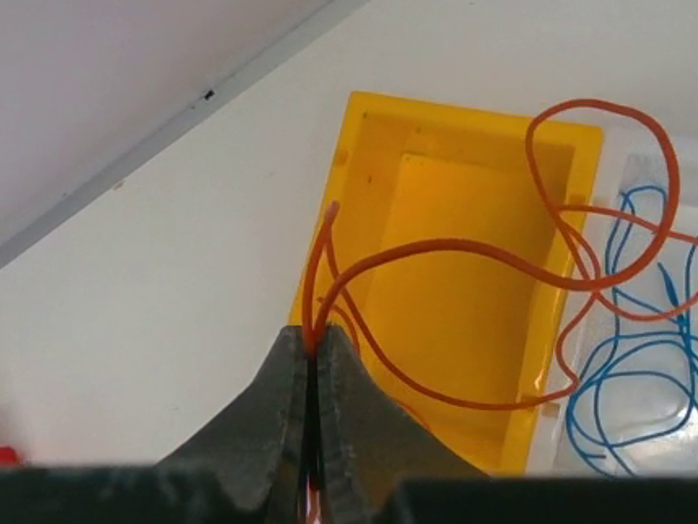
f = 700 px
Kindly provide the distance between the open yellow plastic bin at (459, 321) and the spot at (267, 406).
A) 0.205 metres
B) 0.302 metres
B) 0.302 metres
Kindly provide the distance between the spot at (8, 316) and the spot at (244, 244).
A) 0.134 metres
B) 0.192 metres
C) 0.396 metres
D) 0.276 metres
B) 0.192 metres
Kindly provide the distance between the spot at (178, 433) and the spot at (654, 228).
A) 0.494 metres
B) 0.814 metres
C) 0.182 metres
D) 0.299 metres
D) 0.299 metres
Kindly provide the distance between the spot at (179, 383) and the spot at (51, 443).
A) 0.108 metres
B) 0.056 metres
A) 0.108 metres
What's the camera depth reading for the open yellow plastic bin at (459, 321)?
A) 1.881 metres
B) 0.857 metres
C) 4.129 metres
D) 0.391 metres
D) 0.391 metres
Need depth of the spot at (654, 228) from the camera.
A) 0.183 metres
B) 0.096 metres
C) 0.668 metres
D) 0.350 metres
D) 0.350 metres
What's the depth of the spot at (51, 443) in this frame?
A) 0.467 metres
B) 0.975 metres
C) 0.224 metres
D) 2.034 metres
A) 0.467 metres
